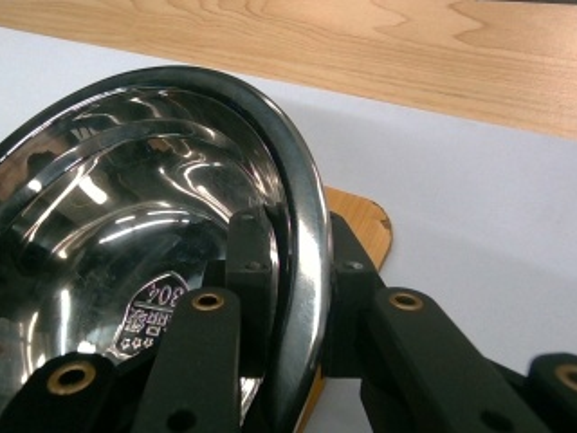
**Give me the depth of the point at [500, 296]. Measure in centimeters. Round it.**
12 centimeters.

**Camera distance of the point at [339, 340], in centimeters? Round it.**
8 centimeters.

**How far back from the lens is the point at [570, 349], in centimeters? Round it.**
11 centimeters.

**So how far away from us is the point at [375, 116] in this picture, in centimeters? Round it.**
16 centimeters.

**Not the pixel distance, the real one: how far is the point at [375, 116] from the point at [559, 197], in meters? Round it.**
0.07 meters.

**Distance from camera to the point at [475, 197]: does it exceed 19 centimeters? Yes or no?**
No.

